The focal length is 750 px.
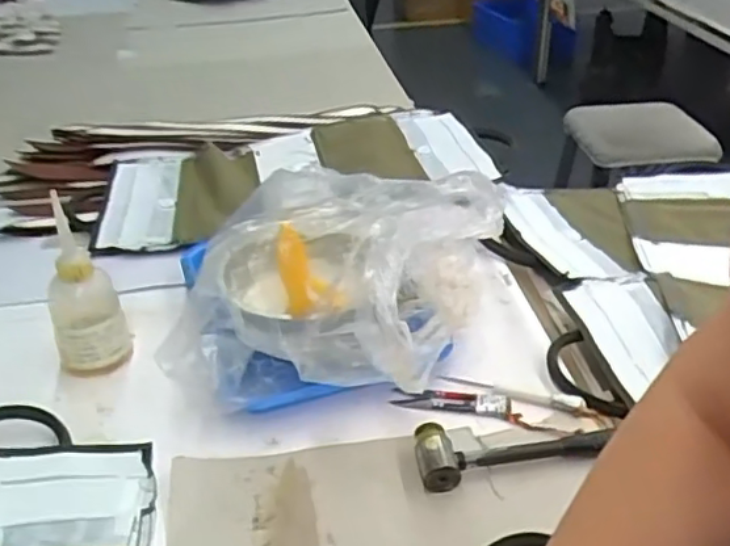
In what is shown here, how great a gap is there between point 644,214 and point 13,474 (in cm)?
76.7

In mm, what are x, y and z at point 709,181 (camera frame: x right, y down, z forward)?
(463, -123, 1011)

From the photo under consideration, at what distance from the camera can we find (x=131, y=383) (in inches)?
28.06

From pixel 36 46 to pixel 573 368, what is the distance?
154.1 cm

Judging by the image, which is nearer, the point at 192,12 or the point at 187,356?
the point at 187,356

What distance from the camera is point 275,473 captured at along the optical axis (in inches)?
24.26

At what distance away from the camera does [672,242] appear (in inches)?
34.79

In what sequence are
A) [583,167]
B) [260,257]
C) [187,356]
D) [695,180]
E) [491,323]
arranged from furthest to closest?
[583,167]
[695,180]
[491,323]
[187,356]
[260,257]

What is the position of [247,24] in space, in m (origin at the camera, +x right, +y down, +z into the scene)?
(-0.301, -0.638, 1.930)

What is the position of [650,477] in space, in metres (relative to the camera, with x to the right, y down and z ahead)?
(0.133, 0.095, 0.351)

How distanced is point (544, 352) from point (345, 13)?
140.3 cm

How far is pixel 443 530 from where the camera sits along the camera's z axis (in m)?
0.557

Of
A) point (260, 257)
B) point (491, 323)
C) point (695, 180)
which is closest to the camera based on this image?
point (260, 257)

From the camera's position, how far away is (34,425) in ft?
2.138

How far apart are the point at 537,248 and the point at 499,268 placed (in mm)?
68

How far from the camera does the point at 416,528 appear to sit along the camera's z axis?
0.561 metres

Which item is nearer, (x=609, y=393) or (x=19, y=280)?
(x=609, y=393)

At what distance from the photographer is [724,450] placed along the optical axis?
337 mm

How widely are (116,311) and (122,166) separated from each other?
41.2 centimetres

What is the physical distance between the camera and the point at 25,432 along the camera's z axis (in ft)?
2.130

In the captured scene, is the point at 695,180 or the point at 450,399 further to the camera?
the point at 695,180

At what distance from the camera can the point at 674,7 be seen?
92.28 inches

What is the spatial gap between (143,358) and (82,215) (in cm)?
34.1
